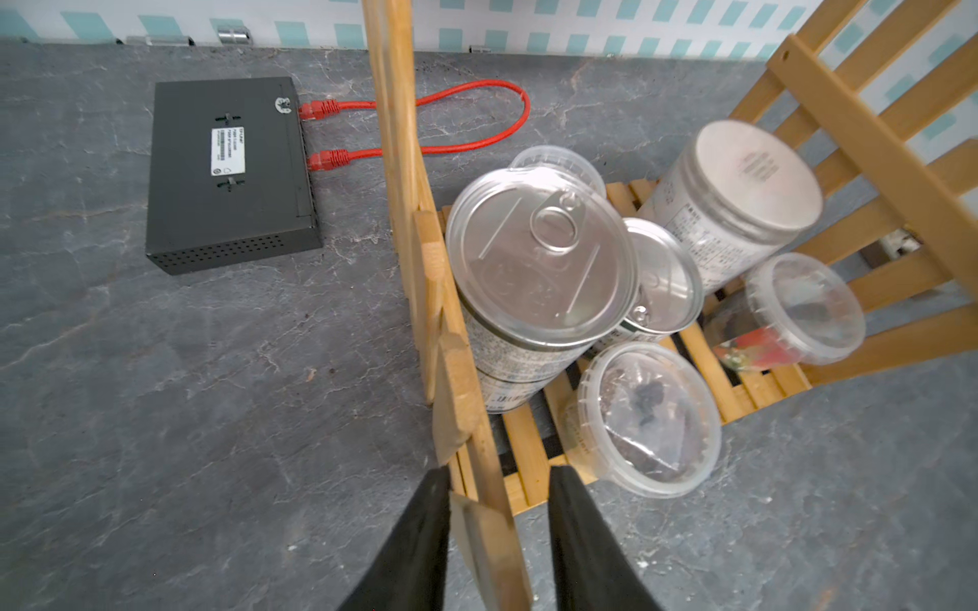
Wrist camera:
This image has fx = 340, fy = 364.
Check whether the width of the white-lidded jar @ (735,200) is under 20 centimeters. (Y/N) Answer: Y
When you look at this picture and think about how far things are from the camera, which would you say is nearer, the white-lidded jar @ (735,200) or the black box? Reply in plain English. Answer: It looks like the white-lidded jar is nearer.
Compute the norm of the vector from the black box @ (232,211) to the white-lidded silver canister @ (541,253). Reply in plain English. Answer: Best guess: 23.0 centimeters.
